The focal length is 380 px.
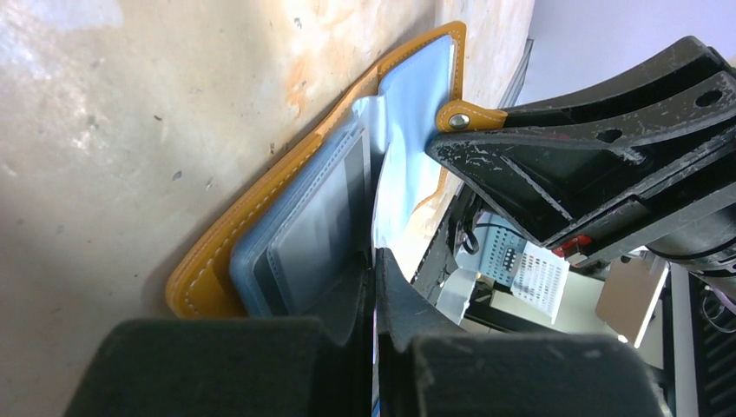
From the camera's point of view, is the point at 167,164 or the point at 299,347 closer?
the point at 299,347

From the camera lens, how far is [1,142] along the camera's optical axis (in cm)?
4.8

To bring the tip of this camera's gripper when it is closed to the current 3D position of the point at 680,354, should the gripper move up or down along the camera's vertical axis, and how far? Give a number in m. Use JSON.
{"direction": "down", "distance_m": 1.367}

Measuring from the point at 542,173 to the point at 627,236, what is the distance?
1.89 inches

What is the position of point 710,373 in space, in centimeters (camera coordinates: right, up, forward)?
(294.4, -144.0, 325.3)

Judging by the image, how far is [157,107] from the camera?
66 millimetres

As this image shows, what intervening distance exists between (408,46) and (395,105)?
0.078 feet

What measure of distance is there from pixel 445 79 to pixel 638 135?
0.084 meters

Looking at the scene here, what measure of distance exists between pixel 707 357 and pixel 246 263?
4661 mm

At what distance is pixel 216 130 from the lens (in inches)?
3.12

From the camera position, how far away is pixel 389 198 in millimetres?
170

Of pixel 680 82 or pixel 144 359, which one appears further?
pixel 680 82

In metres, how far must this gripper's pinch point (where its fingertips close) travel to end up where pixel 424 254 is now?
0.177

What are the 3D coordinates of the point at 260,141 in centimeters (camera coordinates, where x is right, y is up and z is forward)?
(-2.8, 1.7, 9.3)

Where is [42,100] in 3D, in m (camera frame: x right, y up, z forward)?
(-0.045, 0.015, 0.050)

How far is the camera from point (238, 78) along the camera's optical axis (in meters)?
0.080

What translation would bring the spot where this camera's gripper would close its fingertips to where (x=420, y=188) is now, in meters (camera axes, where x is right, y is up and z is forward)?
(0.026, 0.030, 0.058)

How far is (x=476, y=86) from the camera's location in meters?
0.316

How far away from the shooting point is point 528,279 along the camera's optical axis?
82.6 centimetres

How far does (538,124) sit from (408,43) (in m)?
0.081

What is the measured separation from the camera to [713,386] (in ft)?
10.379

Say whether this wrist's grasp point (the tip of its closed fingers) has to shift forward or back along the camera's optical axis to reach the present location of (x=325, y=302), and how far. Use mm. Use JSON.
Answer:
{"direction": "back", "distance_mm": 59}

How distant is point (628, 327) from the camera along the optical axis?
94.8 cm

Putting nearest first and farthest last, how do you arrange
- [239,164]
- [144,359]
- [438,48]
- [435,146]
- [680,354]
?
[144,359]
[239,164]
[438,48]
[435,146]
[680,354]

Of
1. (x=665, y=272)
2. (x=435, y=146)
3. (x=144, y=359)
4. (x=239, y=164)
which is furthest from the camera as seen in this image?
(x=665, y=272)

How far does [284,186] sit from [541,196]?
145 mm
